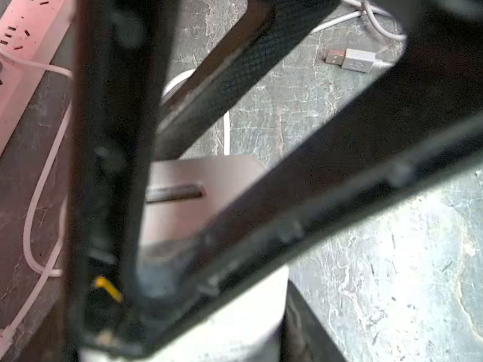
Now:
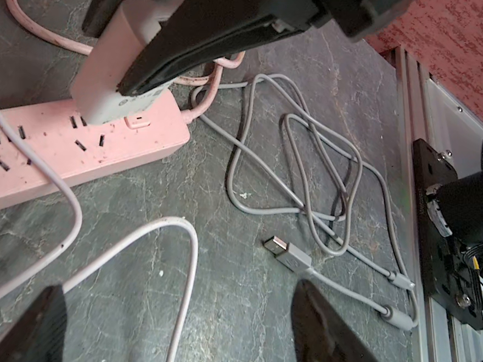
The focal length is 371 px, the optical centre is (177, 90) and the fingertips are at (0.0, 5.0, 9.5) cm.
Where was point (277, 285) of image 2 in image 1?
[347, 89]
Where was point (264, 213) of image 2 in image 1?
[321, 30]
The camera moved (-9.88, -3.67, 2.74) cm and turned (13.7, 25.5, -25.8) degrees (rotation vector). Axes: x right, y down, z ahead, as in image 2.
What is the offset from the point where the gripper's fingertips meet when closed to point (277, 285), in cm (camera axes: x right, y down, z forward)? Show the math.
In image 1: (347, 89)
Lens distortion: small
With the camera's turn undone = (347, 89) rotated by (-13.7, -25.5, 25.8) degrees = (144, 210)
Disparity in x = 144 - 277 = -133 px
Pixels from centre = 144 - 177 = -33 px
Depth = (focal length * move right - pixels from centre * move ahead) / disparity = (371 * (-9.88) - (-33) * 2.74) / (-133) = (-3665.48 - (-90.42)) / (-133) = -3575.06 / (-133) = 26.9 cm
Right of the camera ~ 7.2 cm
Down from the camera ~ 13.2 cm
Offset = (right, down, depth) - fingertips = (7.2, 13.2, 26.9) - (0.0, 5.0, 9.5) = (7.2, 8.2, 17.4) cm
Would closing now pinch that exact spot? no
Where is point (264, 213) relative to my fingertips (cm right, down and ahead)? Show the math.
In image 1: (321, 30)
Lens distortion: small
With the camera's turn undone = (321, 30) rotated by (-13.7, -25.5, 25.8) degrees = (145, 147)
Disparity in x = 145 - 264 = -119 px
Pixels from centre = 145 - 177 = -32 px
Depth = (focal length * move right - pixels from centre * move ahead) / disparity = (371 * (-9.88) - (-32) * 2.74) / (-119) = (-3665.48 - (-87.68)) / (-119) = -3577.8 / (-119) = 30.1 cm
Right of the camera ~ 7.1 cm
Down from the camera ~ 9.3 cm
Offset = (right, down, depth) - fingertips = (7.1, 9.3, 30.1) - (0.0, 5.0, 9.5) = (7.1, 4.3, 20.6) cm
Would closing now pinch that exact spot? no
